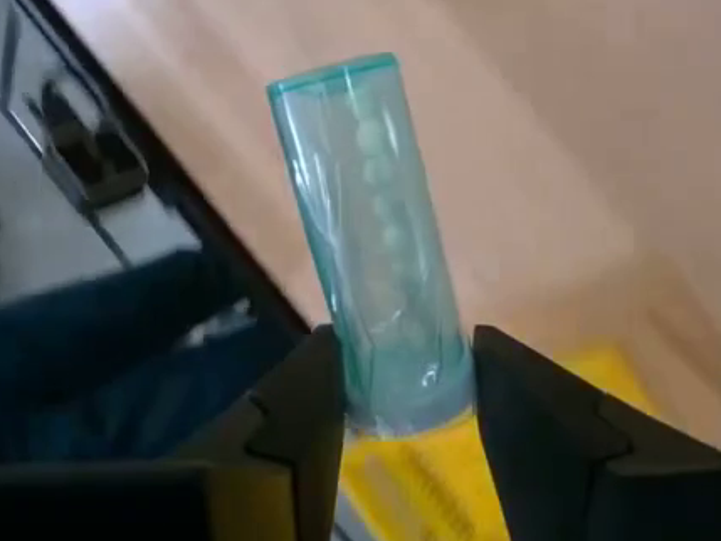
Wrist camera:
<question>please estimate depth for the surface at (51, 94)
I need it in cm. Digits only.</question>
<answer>34.5</answer>
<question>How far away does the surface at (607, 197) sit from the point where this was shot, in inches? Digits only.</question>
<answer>7.9</answer>
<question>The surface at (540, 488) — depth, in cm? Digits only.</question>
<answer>7.5</answer>
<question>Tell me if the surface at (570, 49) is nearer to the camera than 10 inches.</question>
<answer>yes</answer>
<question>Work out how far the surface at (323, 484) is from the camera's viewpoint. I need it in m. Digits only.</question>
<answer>0.080</answer>
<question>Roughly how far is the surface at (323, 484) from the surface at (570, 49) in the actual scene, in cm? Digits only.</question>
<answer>17.2</answer>
